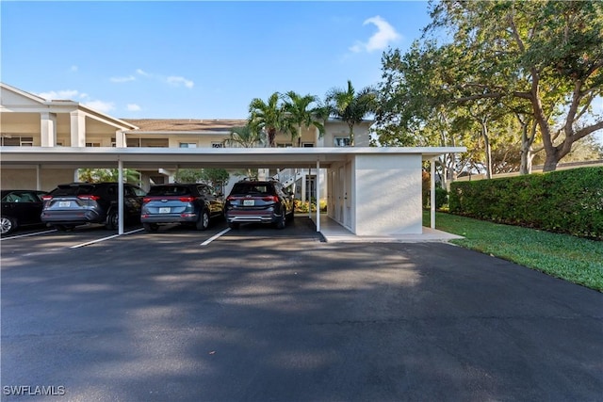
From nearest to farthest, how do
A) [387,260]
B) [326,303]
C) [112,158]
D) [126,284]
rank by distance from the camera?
[326,303] → [126,284] → [387,260] → [112,158]

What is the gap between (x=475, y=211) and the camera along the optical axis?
15.0 m

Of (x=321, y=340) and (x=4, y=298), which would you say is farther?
(x=4, y=298)

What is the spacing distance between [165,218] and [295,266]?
558 centimetres

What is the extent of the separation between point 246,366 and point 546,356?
2669 millimetres

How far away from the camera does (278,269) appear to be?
5.77m

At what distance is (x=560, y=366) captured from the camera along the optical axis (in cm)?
267

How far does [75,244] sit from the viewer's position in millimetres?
8250

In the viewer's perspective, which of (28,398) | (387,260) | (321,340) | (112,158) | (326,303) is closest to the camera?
(28,398)

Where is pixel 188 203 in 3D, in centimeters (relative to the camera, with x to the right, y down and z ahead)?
(-353, 9, 991)

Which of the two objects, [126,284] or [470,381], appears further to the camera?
[126,284]

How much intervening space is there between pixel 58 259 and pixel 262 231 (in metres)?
5.51

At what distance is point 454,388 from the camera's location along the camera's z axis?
7.84 ft

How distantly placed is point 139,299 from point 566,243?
9.75 m

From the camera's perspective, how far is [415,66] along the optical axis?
1505 centimetres

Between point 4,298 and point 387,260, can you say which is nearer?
point 4,298

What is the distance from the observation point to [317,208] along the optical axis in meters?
10.7

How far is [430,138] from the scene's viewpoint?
25.3 meters

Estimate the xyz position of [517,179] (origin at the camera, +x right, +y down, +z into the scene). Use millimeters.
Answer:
(8094, -811, 11820)

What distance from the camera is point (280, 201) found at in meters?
10.7

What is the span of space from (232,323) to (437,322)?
90.1 inches

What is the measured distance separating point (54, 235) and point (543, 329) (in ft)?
39.4

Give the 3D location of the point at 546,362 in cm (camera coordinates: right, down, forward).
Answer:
(212, 140, 273)
